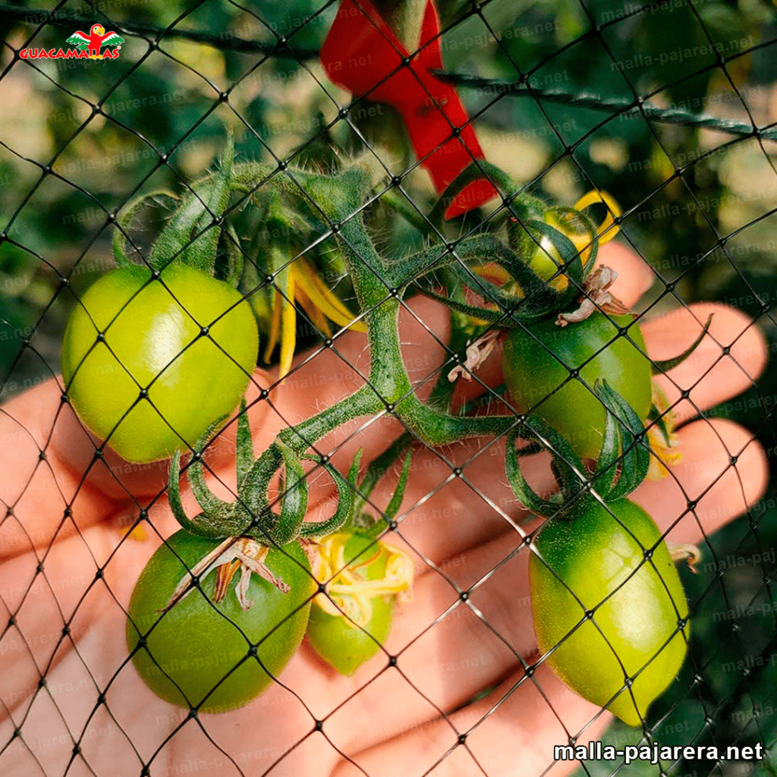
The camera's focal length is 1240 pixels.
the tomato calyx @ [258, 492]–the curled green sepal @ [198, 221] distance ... 5.0 centimetres
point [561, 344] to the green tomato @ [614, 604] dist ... 4.5 centimetres
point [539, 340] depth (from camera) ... 21.2 centimetres
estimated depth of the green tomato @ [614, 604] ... 20.3 centimetres
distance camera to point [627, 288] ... 30.3 centimetres
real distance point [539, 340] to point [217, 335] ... 5.5 centimetres
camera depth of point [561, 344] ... 21.3 centimetres
